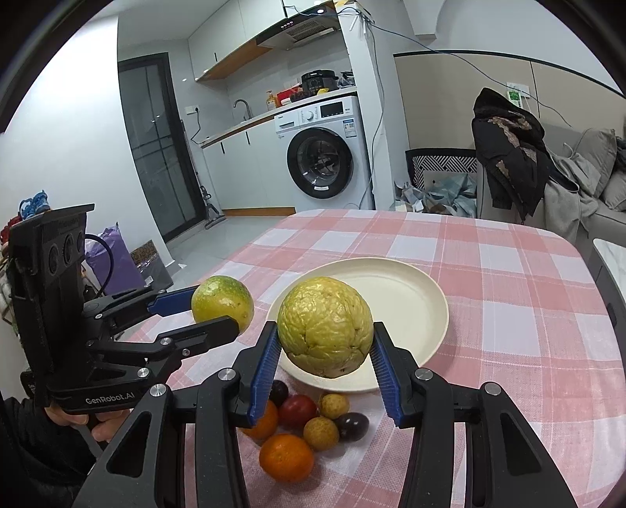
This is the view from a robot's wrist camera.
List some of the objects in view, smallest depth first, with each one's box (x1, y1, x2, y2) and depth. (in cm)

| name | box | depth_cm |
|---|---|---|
| small brown round fruit | [303, 417, 339, 451] | 14.4 |
| black oval fruit | [334, 412, 369, 442] | 14.8 |
| small brown round fruit | [320, 394, 350, 420] | 16.3 |
| black oval fruit | [269, 380, 289, 408] | 18.5 |
| cream round plate | [267, 258, 449, 393] | 25.9 |
| black rice cooker | [302, 70, 338, 95] | 136.2 |
| white washing machine | [275, 96, 374, 212] | 147.3 |

